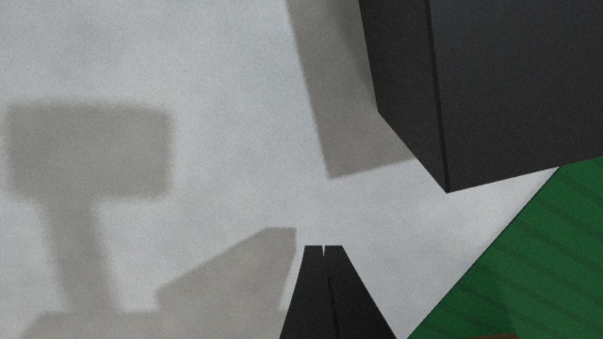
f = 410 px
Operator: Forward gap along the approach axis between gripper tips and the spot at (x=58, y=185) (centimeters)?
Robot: About 4.2cm, forward only.
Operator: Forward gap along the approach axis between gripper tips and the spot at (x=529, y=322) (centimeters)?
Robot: About 4.7cm, forward only.
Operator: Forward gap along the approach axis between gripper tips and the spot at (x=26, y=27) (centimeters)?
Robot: About 4.4cm, forward only.
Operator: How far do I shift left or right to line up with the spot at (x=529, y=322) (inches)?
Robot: Looks like 4.5in to the right.
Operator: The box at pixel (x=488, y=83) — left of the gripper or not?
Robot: No.
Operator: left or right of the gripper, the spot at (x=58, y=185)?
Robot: Should be left.
